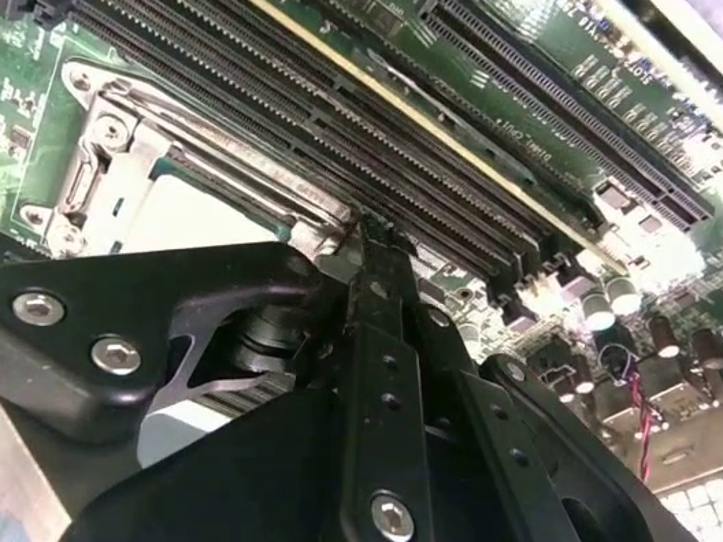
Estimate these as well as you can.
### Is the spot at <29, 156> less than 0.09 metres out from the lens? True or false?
False

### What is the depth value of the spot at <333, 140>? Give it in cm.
14.0 centimetres

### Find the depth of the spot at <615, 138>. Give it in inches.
4.9 inches

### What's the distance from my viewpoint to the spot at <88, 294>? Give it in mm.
75 millimetres

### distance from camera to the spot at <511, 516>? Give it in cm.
7.0 centimetres

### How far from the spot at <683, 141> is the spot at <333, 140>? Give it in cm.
8.6 centimetres

